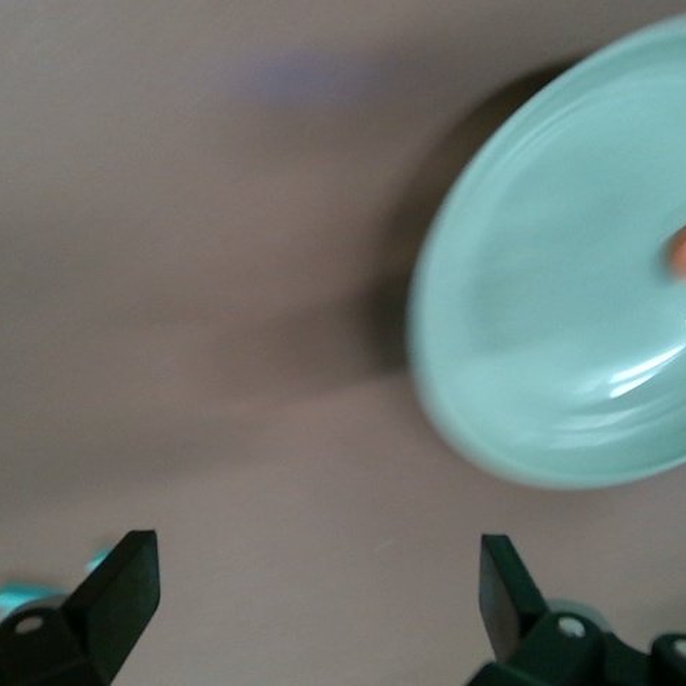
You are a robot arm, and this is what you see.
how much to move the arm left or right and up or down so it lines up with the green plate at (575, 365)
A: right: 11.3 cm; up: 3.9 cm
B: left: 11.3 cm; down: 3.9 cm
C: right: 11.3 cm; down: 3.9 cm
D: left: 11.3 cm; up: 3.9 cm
A
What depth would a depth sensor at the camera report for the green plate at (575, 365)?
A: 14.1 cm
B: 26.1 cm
B
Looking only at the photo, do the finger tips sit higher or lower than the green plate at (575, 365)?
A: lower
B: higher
A
